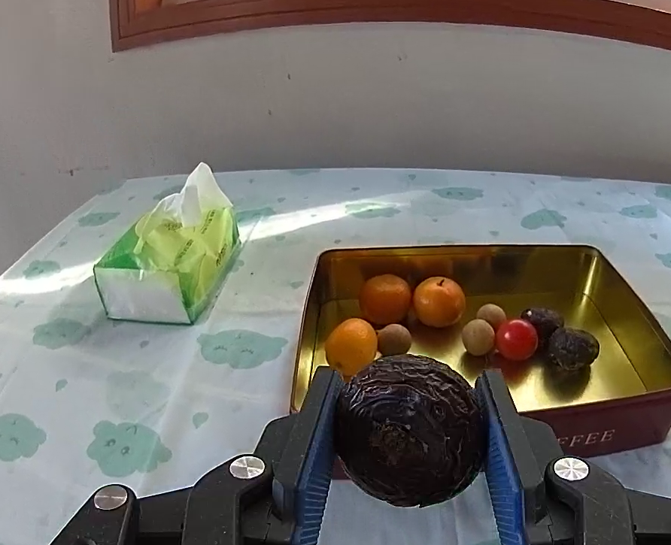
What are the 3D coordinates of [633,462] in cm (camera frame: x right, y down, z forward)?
(17.4, 11.8, 21.9)

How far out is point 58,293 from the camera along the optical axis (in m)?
0.430

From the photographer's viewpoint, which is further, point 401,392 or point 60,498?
point 60,498

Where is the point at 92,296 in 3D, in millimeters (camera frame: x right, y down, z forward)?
(-247, 25, 421)

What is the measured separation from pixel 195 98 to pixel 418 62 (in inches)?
16.04

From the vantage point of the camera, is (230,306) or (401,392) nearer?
(401,392)

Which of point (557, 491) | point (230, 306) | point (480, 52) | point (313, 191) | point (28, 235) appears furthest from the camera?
point (28, 235)

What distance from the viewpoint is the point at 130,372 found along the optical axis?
1.073 ft

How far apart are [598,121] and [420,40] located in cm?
32.9

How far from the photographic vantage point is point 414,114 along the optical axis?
0.729 m

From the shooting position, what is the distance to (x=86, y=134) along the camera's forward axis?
87.6cm

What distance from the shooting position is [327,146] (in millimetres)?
789

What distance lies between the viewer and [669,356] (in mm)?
235

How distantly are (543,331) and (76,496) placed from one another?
33.9cm

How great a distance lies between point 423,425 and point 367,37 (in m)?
0.716

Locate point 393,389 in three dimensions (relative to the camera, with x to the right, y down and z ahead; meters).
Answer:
(0.012, 0.026, 0.101)

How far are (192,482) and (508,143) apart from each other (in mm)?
692

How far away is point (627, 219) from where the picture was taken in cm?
49.7

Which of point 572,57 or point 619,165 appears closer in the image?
point 572,57

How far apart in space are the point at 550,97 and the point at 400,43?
262 millimetres

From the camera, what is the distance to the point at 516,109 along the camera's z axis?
0.686 metres

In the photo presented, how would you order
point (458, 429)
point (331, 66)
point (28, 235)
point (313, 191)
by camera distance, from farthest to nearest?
point (28, 235)
point (331, 66)
point (313, 191)
point (458, 429)

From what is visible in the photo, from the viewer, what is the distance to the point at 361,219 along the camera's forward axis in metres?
0.527
